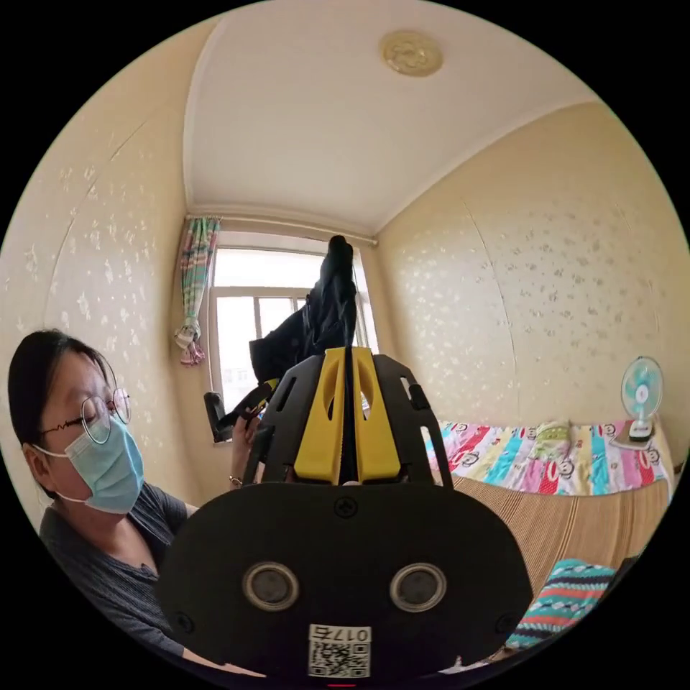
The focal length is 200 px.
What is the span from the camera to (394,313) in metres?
2.471

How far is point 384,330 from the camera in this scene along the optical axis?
2467 millimetres

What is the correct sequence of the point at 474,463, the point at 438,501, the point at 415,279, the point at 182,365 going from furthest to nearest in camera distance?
the point at 415,279 > the point at 182,365 > the point at 474,463 > the point at 438,501

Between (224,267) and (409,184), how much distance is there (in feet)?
7.382

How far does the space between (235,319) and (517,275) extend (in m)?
2.577

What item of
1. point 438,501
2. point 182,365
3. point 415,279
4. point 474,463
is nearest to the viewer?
point 438,501

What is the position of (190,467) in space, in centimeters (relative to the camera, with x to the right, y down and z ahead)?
(-128.3, 94.9, 122.9)

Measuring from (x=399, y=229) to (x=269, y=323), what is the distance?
190.1cm

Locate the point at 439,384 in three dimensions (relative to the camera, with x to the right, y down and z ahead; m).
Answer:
(0.997, 0.320, 1.972)

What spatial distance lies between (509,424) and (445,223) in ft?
6.363

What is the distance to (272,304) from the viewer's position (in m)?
2.093

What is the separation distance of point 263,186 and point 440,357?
259.0 centimetres

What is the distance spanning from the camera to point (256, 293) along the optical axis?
6.609 feet

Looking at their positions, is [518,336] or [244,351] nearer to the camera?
[518,336]

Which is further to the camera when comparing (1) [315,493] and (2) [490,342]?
(2) [490,342]

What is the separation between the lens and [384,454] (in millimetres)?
63

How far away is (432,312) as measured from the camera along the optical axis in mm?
1968

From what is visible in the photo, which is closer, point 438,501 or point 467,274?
point 438,501

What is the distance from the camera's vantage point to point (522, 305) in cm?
117.2

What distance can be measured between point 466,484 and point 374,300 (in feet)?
7.105

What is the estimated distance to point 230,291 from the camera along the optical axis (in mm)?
1879

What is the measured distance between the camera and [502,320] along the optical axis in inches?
52.61

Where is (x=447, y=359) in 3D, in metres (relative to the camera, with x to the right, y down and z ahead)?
(1.027, 0.054, 1.867)
